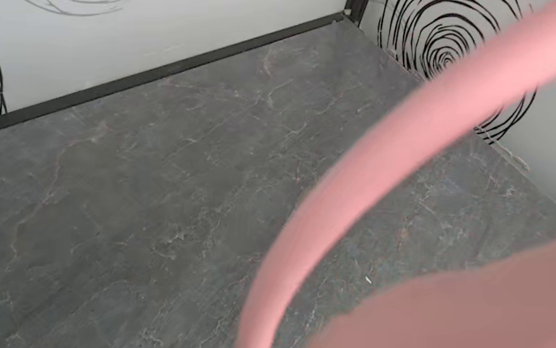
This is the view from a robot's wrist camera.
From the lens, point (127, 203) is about 538 millimetres away.
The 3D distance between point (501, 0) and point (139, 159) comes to 569 millimetres.
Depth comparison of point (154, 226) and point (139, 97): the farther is point (139, 97).
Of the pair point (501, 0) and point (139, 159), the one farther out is point (501, 0).
